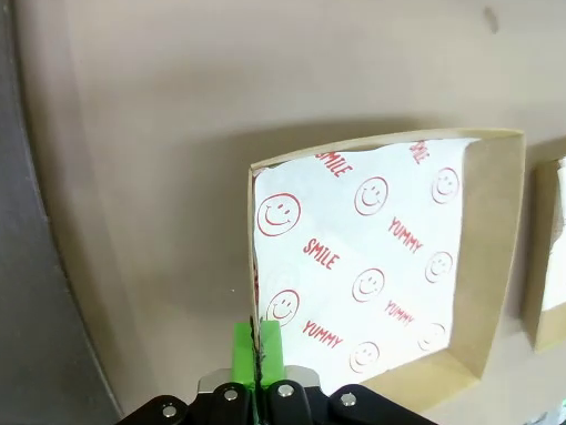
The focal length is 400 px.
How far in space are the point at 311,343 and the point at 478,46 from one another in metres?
0.19

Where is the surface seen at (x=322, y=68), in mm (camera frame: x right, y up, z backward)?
(20, 72, -192)

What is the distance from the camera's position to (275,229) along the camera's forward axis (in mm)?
143

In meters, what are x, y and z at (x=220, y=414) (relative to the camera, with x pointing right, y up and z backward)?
(-0.015, -0.049, -0.089)

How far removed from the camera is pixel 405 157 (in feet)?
0.52

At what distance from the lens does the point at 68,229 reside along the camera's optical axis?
19.1cm

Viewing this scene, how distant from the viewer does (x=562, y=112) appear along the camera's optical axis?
0.23 m

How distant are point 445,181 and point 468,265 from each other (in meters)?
0.05

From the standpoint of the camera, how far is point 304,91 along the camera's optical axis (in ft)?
0.64

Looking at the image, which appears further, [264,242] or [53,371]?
[53,371]

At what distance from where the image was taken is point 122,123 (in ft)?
0.60

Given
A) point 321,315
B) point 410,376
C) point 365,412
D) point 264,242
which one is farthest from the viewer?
point 410,376

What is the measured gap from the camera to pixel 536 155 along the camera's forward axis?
0.23 m

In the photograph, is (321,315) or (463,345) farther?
(463,345)

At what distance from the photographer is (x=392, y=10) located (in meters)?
0.19

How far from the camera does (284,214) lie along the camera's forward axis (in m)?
0.14

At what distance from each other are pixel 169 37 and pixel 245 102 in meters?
0.05

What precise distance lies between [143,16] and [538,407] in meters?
0.45

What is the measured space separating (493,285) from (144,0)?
0.22 meters

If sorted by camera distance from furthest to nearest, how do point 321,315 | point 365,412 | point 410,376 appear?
point 410,376, point 321,315, point 365,412

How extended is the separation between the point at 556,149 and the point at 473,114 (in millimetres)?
81

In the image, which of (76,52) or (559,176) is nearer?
(76,52)

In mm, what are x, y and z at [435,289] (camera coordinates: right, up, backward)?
(76, -38, -188)
